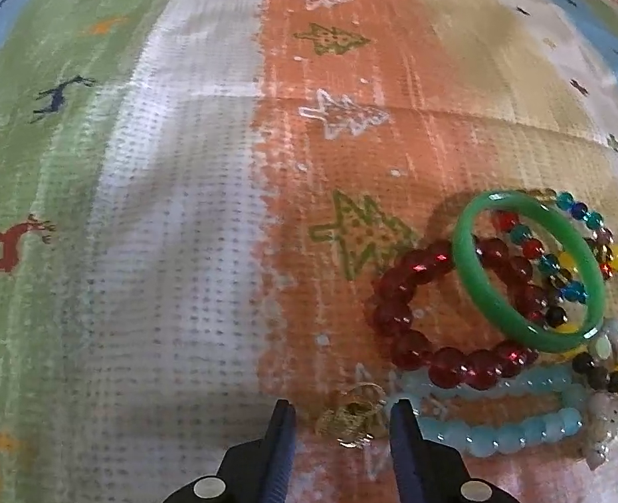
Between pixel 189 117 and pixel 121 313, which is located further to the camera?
pixel 189 117

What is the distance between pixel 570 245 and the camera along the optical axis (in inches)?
6.19

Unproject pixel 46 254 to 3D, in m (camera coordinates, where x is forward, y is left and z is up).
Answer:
(0.131, 0.099, 0.003)

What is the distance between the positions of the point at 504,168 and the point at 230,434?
0.172m

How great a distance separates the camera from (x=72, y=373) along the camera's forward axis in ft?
0.368

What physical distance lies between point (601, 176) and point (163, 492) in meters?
0.270

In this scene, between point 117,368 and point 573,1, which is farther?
point 573,1

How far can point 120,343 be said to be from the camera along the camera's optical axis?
0.393ft

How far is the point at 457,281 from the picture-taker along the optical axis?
0.499 ft

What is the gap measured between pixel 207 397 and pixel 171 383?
12 mm

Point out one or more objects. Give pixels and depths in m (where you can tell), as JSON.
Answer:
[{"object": "patterned cloth", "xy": [176, 247], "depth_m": 0.139}, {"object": "small gold filigree ring", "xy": [349, 422]}]

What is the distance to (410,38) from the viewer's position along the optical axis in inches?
9.14

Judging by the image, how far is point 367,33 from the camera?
22.8cm

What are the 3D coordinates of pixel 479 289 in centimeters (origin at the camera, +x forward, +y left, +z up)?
(13.1, -5.8, -1.2)

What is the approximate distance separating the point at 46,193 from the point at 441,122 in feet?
0.611

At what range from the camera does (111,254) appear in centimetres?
13.4

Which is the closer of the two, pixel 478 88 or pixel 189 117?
pixel 189 117

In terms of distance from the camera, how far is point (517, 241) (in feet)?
0.528
